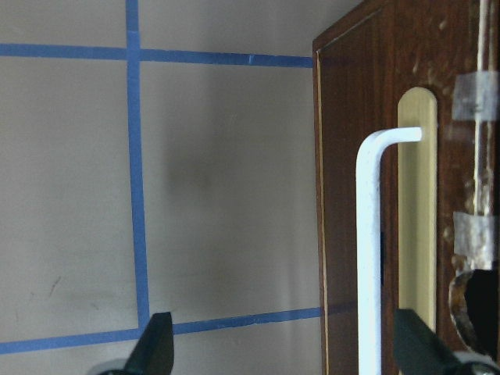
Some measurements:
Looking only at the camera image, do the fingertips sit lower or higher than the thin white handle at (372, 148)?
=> lower
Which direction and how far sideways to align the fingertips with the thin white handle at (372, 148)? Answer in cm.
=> 4.9 centimeters to the right
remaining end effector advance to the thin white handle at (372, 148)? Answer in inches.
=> ~1.4 inches
